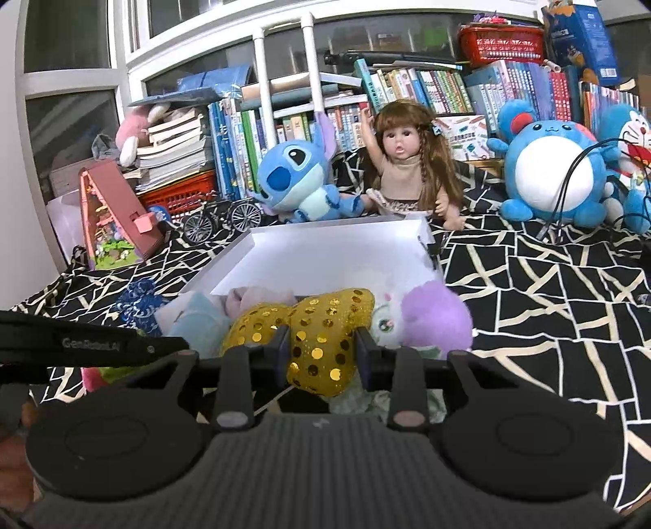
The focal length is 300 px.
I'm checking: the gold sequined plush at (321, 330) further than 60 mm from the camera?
Yes

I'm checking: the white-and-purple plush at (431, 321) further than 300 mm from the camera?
No

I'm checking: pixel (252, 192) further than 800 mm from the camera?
No

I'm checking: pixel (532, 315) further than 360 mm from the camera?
No

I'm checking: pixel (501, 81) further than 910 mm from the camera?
No

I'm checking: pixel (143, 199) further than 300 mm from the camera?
Yes

